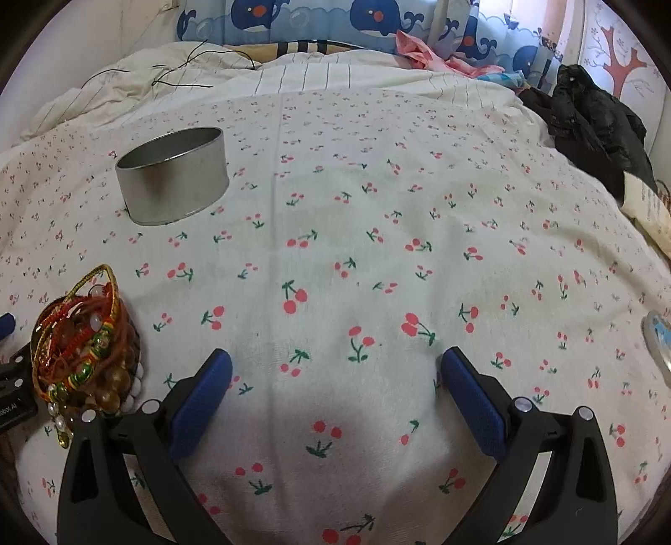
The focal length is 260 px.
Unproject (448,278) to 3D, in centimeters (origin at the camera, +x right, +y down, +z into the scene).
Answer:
(6.6, -0.2, 14.2)

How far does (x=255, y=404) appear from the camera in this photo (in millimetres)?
95

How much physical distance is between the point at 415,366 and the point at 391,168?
0.176 metres

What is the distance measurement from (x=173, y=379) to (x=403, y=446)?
107 mm

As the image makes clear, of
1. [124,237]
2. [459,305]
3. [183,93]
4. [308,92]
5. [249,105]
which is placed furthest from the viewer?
[183,93]

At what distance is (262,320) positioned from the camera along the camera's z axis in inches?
4.83

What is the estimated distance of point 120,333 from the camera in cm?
9.2

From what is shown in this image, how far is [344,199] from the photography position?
18.6 cm

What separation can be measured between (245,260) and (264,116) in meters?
0.291

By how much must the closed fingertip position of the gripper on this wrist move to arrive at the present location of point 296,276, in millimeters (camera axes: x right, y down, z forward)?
(-24, -39, 14)

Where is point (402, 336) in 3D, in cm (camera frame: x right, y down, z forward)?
(3.1, 2.6, 11.8)

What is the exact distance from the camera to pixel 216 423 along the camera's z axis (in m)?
0.087

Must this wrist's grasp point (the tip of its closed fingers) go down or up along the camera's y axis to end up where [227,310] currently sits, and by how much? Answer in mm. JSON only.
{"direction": "up", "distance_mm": 22}

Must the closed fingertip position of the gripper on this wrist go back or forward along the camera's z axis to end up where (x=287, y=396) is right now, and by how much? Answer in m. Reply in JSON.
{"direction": "back", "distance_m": 0.031}

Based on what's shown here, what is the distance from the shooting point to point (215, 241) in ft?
0.526

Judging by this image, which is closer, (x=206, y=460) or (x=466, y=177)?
(x=206, y=460)

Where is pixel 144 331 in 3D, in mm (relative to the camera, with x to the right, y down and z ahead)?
(-109, 28, 114)

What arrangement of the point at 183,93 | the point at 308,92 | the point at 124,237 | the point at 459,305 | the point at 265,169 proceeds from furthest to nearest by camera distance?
the point at 183,93 > the point at 308,92 > the point at 265,169 > the point at 124,237 > the point at 459,305

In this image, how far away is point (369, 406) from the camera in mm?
96

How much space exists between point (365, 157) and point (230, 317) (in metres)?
0.189

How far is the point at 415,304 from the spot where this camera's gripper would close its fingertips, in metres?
0.047

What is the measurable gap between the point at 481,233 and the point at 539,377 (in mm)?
114

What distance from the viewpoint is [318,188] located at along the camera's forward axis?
19.0 cm

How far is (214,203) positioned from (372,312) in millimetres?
153

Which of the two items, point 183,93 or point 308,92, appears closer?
point 308,92

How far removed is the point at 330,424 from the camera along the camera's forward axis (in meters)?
0.091

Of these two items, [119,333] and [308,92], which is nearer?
[119,333]
